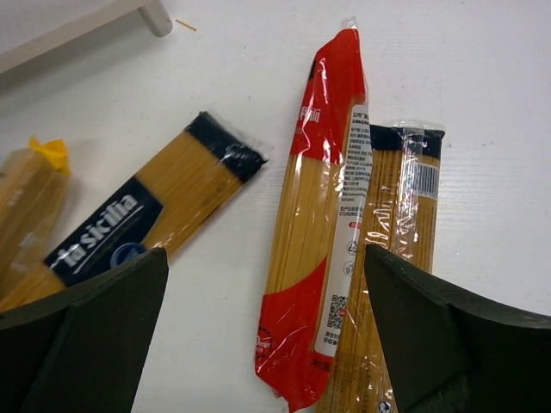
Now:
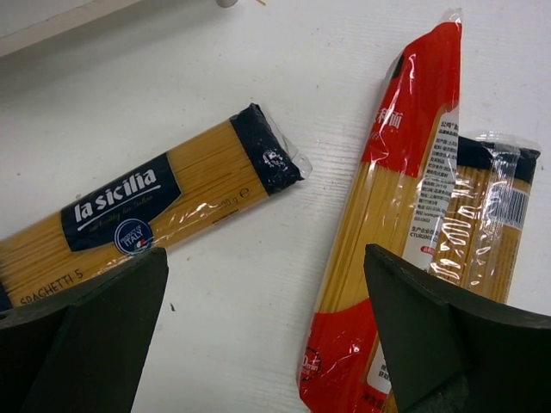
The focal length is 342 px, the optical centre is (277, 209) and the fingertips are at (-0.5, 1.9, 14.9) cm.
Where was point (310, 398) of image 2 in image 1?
[265, 373]
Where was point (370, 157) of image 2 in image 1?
[297, 149]
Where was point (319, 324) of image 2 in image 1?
[267, 305]
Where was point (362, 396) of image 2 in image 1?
[311, 363]
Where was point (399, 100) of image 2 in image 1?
[315, 98]
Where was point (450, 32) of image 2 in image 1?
[349, 37]
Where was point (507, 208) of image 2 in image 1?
[420, 181]
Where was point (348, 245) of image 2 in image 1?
[286, 230]
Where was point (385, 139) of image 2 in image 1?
[307, 133]
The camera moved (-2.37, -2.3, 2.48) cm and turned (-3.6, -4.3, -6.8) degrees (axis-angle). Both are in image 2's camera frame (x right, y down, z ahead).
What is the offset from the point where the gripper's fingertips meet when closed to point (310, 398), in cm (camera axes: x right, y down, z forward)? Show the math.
In image 1: (265, 373)
Lens distortion: small
Corrected for the turn = (265, 373) rotated by (3.6, 4.3, 6.8) degrees = (273, 346)
Disparity in y = 346 - 398 = -52 px
Pixels from centre = 346 - 209 = 137 px
Depth = (focal length * move down - pixels from centre * move ahead) / disparity = (342 * (-2.3) - 137 * 2.48) / (-52) = (-786.6 - 339.76) / (-52) = -1126.36 / (-52) = 21.7 cm
Right of the camera ~ 2.1 cm
Down from the camera ~ 12.2 cm
Offset = (right, down, depth) - fingertips = (2.1, 12.2, 21.7) - (-0.5, 1.9, 14.9) = (2.6, 10.3, 6.8) cm
Would the fingertips close on that exact spot? no
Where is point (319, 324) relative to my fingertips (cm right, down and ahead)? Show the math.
In image 1: (267, 305)
Lens distortion: small
Corrected for the turn = (267, 305) rotated by (3.6, 4.3, 6.8) degrees = (283, 282)
Disparity in y = 282 - 324 = -42 px
Pixels from centre = 282 - 209 = 73 px
Depth = (focal length * move down - pixels from centre * move ahead) / disparity = (342 * (-2.3) - 73 * 2.48) / (-42) = (-786.6 - 181.04) / (-42) = -967.64 / (-42) = 23.0 cm
Right of the camera = (x - centre x) * depth / focal length = (319 - 277) * 23.0 / 342 = 2.8 cm
Down from the camera = (y - centre y) * depth / focal length = (324 - 209) * 23.0 / 342 = 7.7 cm
Offset = (right, down, depth) - fingertips = (2.8, 7.7, 23.0) - (-0.5, 1.9, 14.9) = (3.3, 5.8, 8.1) cm
Would the fingertips close on that exact spot? no
